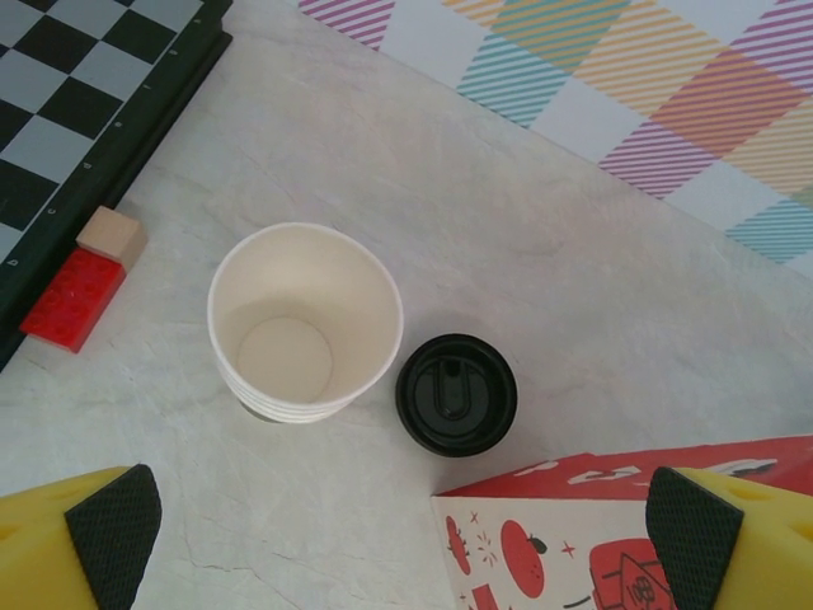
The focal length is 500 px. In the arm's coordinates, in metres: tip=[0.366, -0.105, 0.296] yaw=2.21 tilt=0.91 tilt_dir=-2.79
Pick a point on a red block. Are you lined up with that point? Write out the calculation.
Red block: pixel (78, 295)
Where the gripper would land, going straight down: (260, 512)
Gap right in the image ≈ -0.131 m
Gap up in the image ≈ 0.130 m
Image right, in the arm's axes = (cos(yaw), sin(yaw)) = (cos(2.21), sin(2.21)) = (-0.597, 0.803)
Image up, in the arm's axes = (-sin(yaw), cos(yaw)) = (-0.803, -0.597)
Move = gap right * image right + gap up * image up = -0.131 * (-0.597, 0.803) + 0.130 * (-0.803, -0.597) = (-0.026, -0.183) m
Target = tip + move = (0.366, -0.105) + (-0.026, -0.183) = (0.340, -0.288) m
Distance to move = sqrt((-0.026)^2 + (-0.183)^2) = 0.185 m
Lined up (within 0.02 m)? 0.185 >= 0.02, so no
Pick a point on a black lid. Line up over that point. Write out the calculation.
Black lid: pixel (455, 388)
Where the gripper would land, going straight down: (260, 512)
Gap right in the image ≈ 0.135 m
Gap up in the image ≈ 0.088 m
Image right, in the arm's axes = (cos(yaw), sin(yaw)) = (cos(2.21), sin(2.21)) = (-0.597, 0.803)
Image up, in the arm's axes = (-sin(yaw), cos(yaw)) = (-0.803, -0.597)
Move = gap right * image right + gap up * image up = 0.135 * (-0.597, 0.803) + 0.088 * (-0.803, -0.597) = (-0.151, 0.056) m
Target = tip + move = (0.366, -0.105) + (-0.151, 0.056) = (0.215, -0.049) m
Distance to move = sqrt((-0.151)^2 + 0.056^2) = 0.161 m
Already lined up (within 0.02 m)? 0.161 >= 0.02, so no
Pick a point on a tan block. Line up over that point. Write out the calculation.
Tan block: pixel (114, 235)
Where the gripper would land, going straight down: (260, 512)
Gap right in the image ≈ -0.116 m
Gap up in the image ≈ 0.171 m
Image right, in the arm's axes = (cos(yaw), sin(yaw)) = (cos(2.21), sin(2.21)) = (-0.597, 0.803)
Image up, in the arm's axes = (-sin(yaw), cos(yaw)) = (-0.803, -0.597)
Move = gap right * image right + gap up * image up = -0.116 * (-0.597, 0.803) + 0.171 * (-0.803, -0.597) = (-0.068, -0.195) m
Target = tip + move = (0.366, -0.105) + (-0.068, -0.195) = (0.298, -0.300) m
Distance to move = sqrt((-0.068)^2 + (-0.195)^2) = 0.207 m
Already lined up (within 0.02 m)? 0.207 >= 0.02, so no
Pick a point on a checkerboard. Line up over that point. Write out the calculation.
Checkerboard: pixel (94, 70)
Where the gripper would land, going straight down: (260, 512)
Gap right in the image ≈ -0.152 m
Gap up in the image ≈ 0.294 m
Image right, in the arm's axes = (cos(yaw), sin(yaw)) = (cos(2.21), sin(2.21)) = (-0.597, 0.803)
Image up, in the arm's axes = (-sin(yaw), cos(yaw)) = (-0.803, -0.597)
Move = gap right * image right + gap up * image up = -0.152 * (-0.597, 0.803) + 0.294 * (-0.803, -0.597) = (-0.145, -0.298) m
Target = tip + move = (0.366, -0.105) + (-0.145, -0.298) = (0.221, -0.403) m
Distance to move = sqrt((-0.145)^2 + (-0.298)^2) = 0.331 m
Already lined up (within 0.02 m)? 0.331 >= 0.02, so no
